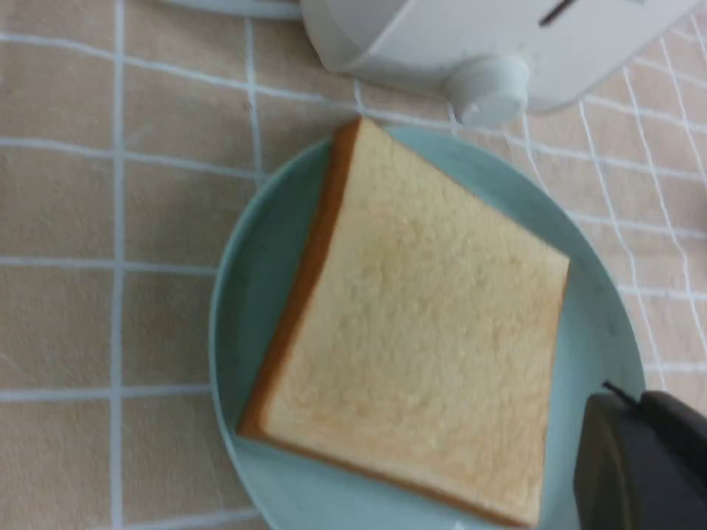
[request] What's the range from the camera to the spot at (x=244, y=260)? Round it. Say it as you would aloud.
[reply] twenty-one centimetres
[request] What's the camera depth reading for the spot at (x=445, y=461)? Round it. Say it as you would aloud.
[reply] twenty centimetres
[request] Is the spot at (x=702, y=507) less than 4.3 centimetres out from the lens? Yes or no?
[reply] no
[request] How much distance separates the camera from the spot at (x=17, y=254)? Round it. Say it as you would aloud.
[reply] nineteen centimetres
[request] Please tell me the depth of the spot at (x=241, y=328) as seen from the camera. Round it. Say it as you would aloud.
[reply] twenty centimetres
